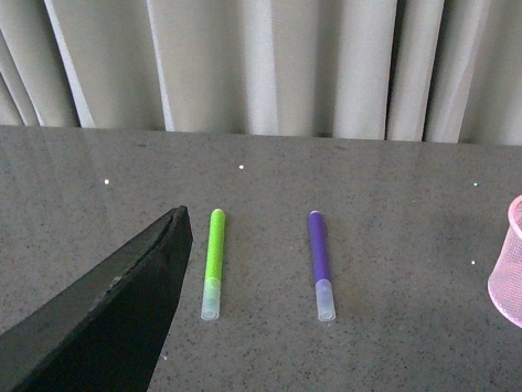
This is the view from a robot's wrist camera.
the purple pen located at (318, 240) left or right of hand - left
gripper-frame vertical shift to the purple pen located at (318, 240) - 10.3 inches down
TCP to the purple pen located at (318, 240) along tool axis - 10.7 inches
